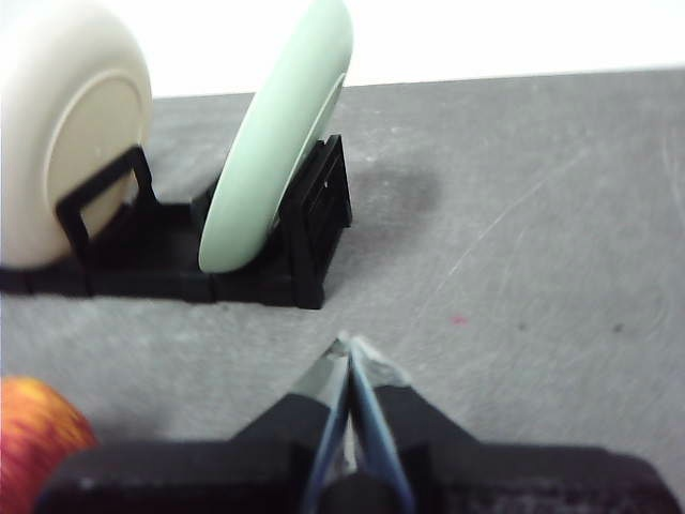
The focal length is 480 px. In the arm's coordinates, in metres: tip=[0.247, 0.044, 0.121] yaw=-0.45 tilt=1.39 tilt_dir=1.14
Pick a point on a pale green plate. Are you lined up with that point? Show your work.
Pale green plate: pixel (291, 109)
Going straight down, the gripper lands: below the picture
Gap right in the picture ≈ -0.027 m
Gap up in the picture ≈ 0.143 m
Picture right, in the arm's axes = (cos(yaw), sin(yaw)) = (cos(-0.45), sin(-0.45)) = (0.900, -0.435)
Picture up, in the arm's axes = (-sin(yaw), cos(yaw)) = (0.435, 0.900)
Move = gap right × picture right + gap up × picture up = -0.027 × (0.900, -0.435) + 0.143 × (0.435, 0.900) = (0.038, 0.140) m
New position = tip + move = (0.247, 0.044) + (0.038, 0.140) = (0.285, 0.184) m
Distance to move = √(0.038² + 0.140²) = 0.145 m
Lined up (within 0.02 m)? 0.145 ≥ 0.02, so no
